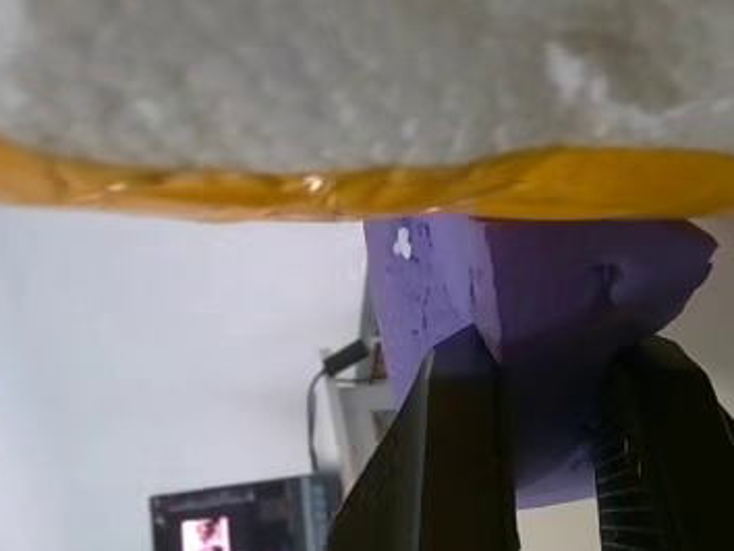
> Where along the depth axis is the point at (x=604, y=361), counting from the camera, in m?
The point at (x=604, y=361) has a depth from the camera of 0.081 m.
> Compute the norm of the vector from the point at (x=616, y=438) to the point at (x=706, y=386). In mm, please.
The segment joining the point at (x=616, y=438) and the point at (x=706, y=386) has a length of 10 mm.
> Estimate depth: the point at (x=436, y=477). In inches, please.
The estimated depth of the point at (x=436, y=477) from the camera is 2.6 in.
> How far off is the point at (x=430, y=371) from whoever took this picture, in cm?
The point at (x=430, y=371) is at a depth of 7.7 cm.
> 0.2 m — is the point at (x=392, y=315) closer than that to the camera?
Yes
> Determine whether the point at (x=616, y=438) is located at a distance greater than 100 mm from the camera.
No
